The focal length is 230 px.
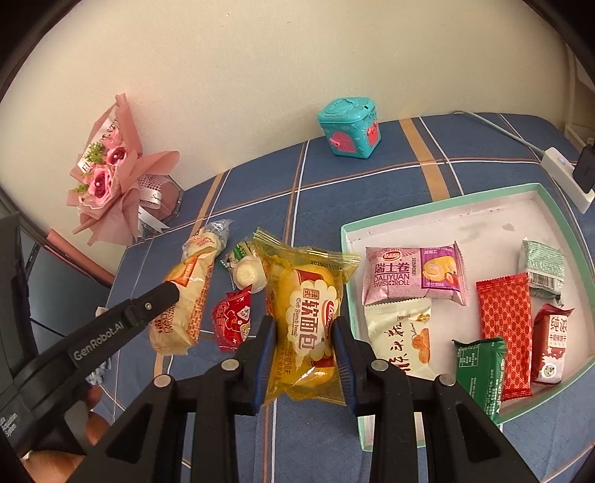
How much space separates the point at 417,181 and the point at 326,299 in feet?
0.810

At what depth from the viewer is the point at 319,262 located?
0.433ft

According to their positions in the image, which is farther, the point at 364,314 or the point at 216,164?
the point at 216,164

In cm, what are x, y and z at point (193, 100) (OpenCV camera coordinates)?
(-22.7, -33.9, 35.1)

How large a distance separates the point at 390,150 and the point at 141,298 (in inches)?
15.16

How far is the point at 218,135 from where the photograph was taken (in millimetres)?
431

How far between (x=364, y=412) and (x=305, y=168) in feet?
1.274

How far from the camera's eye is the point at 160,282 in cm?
41.5

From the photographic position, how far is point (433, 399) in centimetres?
6.0

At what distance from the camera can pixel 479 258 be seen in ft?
0.640

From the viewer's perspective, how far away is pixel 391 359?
17.7 centimetres

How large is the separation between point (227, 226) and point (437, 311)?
1.030ft

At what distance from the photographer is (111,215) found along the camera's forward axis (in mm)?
366

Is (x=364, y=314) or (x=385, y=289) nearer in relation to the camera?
(x=385, y=289)

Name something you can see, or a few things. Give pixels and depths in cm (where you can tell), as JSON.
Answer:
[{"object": "white power strip", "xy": [565, 174]}, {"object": "yellow soft bread pack", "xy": [308, 316], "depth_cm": 11.4}, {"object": "cream jelly cup", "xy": [247, 273], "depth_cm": 26.7}, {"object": "red candy pack", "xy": [232, 321], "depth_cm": 25.1}, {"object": "green-rimmed tray", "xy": [442, 206], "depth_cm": 22.1}, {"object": "pink Swiss roll pack", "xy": [413, 275], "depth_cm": 18.7}]

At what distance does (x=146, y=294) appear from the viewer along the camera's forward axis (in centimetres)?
13.3

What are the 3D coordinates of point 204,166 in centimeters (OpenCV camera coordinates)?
(-24.7, -24.3, 50.8)

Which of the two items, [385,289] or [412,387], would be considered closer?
[412,387]
